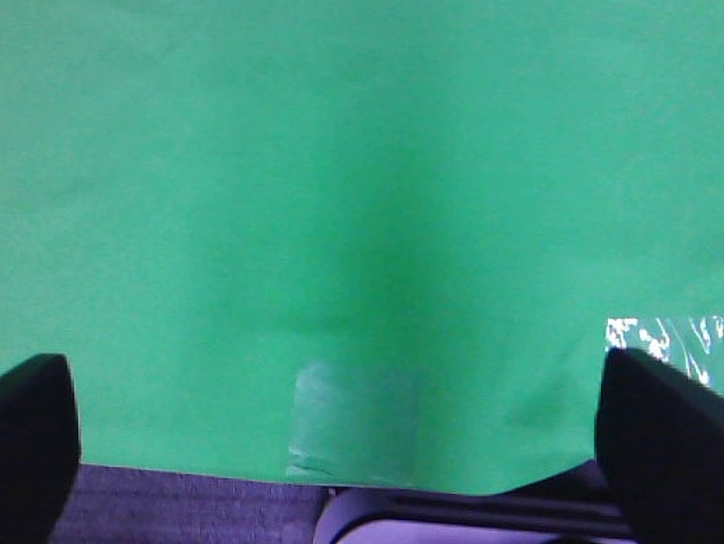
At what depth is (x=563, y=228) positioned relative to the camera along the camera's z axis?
0.347 metres

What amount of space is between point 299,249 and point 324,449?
9.5 centimetres

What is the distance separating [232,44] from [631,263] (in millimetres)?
225

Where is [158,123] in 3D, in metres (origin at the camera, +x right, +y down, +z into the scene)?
(-0.098, -0.071, 0.327)

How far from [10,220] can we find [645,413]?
0.986ft

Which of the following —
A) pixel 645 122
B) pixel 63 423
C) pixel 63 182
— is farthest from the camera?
pixel 645 122

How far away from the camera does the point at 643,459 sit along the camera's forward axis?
0.110 meters

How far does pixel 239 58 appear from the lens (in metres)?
0.331

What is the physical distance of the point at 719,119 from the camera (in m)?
0.355

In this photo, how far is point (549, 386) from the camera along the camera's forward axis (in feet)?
1.133

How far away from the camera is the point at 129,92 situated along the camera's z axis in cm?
32.5

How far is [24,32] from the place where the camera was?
320 mm

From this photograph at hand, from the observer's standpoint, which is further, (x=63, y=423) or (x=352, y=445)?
(x=352, y=445)

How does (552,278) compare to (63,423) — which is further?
(552,278)

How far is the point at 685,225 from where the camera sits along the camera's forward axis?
1.158ft

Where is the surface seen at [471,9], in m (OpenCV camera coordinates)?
(0.055, -0.132, 0.342)

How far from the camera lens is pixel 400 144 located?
13.34 inches

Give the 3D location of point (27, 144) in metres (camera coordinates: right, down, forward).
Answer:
(-0.158, -0.060, 0.321)

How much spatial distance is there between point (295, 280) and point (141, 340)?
7.7 centimetres

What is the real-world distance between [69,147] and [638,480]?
0.293m

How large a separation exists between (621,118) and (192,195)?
218 mm

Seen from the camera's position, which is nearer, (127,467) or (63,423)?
(63,423)

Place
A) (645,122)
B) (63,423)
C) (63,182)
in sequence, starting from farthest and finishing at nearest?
(645,122) → (63,182) → (63,423)
